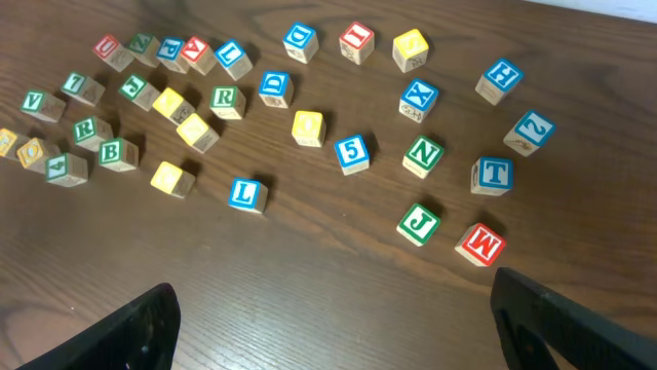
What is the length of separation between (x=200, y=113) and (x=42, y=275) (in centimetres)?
27.4

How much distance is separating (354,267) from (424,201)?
10.2cm

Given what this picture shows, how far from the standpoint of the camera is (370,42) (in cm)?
38.7

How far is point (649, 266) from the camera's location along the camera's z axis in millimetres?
313

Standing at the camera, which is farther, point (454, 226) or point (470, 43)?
point (470, 43)

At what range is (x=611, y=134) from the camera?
0.347m

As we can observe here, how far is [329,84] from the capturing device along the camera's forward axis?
408 millimetres

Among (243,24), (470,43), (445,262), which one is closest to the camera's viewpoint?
(445,262)

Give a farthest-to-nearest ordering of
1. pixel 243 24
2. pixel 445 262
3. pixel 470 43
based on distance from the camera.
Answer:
pixel 243 24 > pixel 470 43 > pixel 445 262

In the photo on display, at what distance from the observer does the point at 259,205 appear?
36.2 cm

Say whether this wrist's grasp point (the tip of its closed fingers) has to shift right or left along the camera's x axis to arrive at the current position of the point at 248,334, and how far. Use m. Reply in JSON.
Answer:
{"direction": "left", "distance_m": 0.080}

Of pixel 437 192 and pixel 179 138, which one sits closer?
pixel 437 192

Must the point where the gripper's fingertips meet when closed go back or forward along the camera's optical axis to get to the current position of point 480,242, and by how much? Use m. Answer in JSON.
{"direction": "forward", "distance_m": 0.215}

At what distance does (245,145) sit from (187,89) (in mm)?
119

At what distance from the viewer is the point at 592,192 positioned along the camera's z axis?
336mm

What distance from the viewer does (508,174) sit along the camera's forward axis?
0.322 meters

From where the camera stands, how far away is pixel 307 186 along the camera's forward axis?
38.0 centimetres

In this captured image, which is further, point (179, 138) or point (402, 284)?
point (179, 138)

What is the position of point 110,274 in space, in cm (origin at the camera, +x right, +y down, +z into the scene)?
(-25.2, 10.8, 38.8)

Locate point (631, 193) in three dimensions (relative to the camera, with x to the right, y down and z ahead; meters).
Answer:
(0.307, 0.011, 0.331)

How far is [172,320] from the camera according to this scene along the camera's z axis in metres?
0.094

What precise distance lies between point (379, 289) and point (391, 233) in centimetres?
5.8

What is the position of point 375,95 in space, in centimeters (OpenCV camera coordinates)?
(5.9, -10.5, 39.6)

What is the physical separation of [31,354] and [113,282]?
120mm

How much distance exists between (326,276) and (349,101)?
0.204m

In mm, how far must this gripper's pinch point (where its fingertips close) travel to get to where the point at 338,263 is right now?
265

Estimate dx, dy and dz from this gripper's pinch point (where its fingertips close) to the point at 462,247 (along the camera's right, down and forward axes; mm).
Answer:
(129, 25, 217)
